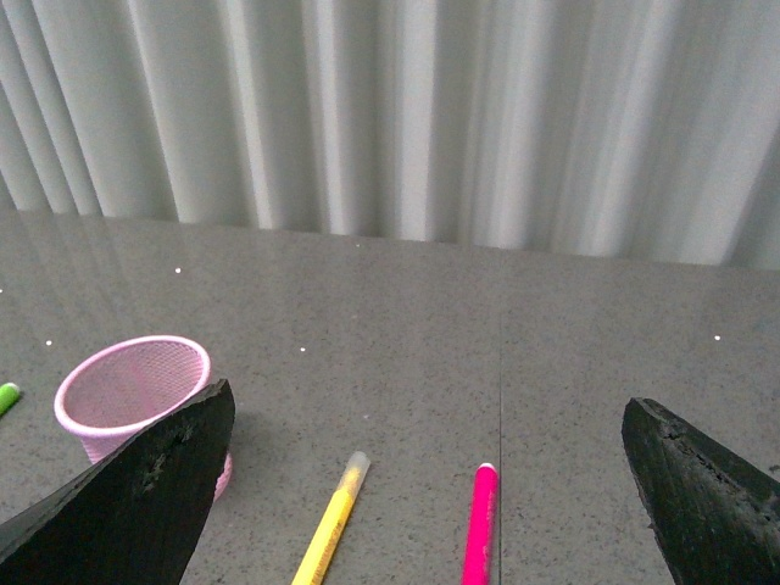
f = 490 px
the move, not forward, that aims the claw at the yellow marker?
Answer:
It needs 4.7 cm to the left and 21.0 cm down.
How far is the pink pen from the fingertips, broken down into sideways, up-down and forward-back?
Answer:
Roughly 5.2 cm to the right, 21.3 cm down and 12.1 cm forward.
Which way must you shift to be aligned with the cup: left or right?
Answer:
Easy: left.
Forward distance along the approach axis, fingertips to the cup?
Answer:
Roughly 18.2 cm.
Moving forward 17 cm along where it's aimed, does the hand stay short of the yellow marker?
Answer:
Nope
